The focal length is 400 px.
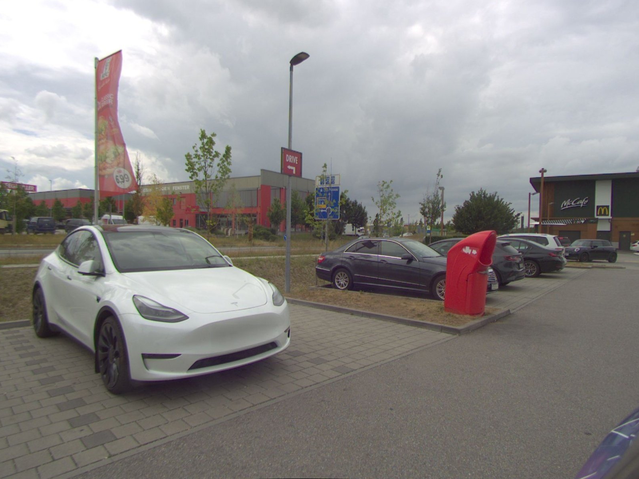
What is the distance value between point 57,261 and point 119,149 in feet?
21.5

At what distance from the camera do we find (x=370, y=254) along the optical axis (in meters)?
10.4

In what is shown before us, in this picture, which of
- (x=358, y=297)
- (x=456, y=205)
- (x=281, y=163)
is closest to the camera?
(x=358, y=297)

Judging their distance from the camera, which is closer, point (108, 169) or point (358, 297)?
point (358, 297)

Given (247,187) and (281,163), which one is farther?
(247,187)

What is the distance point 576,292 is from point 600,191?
51.1 m

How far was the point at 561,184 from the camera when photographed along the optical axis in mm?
54287

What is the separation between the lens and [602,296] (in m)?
10.1

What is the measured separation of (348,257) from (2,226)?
41.9 metres

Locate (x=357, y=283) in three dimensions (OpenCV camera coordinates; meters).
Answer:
(1.01, 1.13, 10.57)

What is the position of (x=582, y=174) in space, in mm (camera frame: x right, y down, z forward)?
(33417, -8010, 51620)

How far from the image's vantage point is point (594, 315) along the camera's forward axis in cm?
766

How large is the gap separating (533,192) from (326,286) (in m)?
36.0

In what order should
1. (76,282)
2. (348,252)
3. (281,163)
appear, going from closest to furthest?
(76,282), (281,163), (348,252)

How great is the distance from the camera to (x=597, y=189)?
52.3 meters

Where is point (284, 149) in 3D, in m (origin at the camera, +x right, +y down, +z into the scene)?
(-0.91, -2.20, 10.04)

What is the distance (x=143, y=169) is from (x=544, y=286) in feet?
60.6

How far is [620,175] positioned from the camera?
49.6m

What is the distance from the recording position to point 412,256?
31.3 feet

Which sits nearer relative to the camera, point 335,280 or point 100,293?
point 100,293

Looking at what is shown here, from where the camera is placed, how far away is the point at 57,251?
19.6 feet

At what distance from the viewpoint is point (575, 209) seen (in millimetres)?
53516

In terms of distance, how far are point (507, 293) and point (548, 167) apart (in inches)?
845
